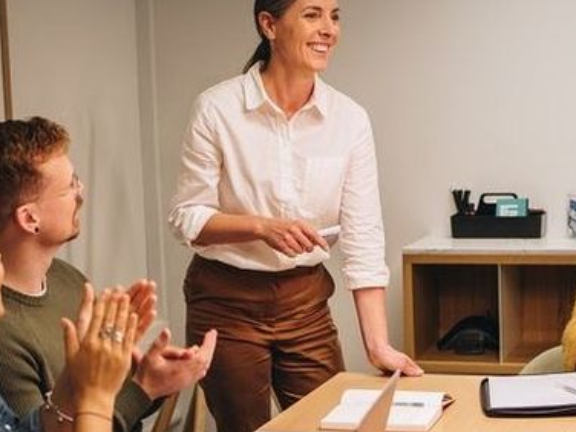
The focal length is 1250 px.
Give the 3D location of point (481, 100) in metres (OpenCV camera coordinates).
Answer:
(0.74, -0.44, 4.81)

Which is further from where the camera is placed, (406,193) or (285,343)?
(406,193)

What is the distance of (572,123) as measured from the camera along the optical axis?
15.5 feet

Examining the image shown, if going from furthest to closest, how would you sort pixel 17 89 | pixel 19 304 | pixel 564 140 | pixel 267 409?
pixel 564 140 > pixel 17 89 > pixel 267 409 > pixel 19 304

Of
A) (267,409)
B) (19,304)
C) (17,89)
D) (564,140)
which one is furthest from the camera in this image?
(564,140)

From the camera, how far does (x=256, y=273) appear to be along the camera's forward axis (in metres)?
3.40

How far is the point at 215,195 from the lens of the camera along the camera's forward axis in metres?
3.43

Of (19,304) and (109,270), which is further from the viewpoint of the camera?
(109,270)

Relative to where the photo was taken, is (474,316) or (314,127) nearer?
(314,127)

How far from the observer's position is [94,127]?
182 inches

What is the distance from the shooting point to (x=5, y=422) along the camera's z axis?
2.06 m

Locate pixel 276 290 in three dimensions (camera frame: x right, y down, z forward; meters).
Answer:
(-0.03, 0.20, 3.39)

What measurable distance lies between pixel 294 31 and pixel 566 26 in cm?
167

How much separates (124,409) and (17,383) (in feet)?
0.71

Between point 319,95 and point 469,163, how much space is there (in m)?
1.52

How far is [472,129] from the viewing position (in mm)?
4826

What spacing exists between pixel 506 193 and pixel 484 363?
0.74 metres

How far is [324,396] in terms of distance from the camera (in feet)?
9.33

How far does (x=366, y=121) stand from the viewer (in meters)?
3.53

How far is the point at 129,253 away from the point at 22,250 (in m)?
2.50

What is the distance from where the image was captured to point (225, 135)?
3426 millimetres

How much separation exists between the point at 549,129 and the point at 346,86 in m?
0.80

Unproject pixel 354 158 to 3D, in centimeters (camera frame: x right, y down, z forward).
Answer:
(18, -16, 347)
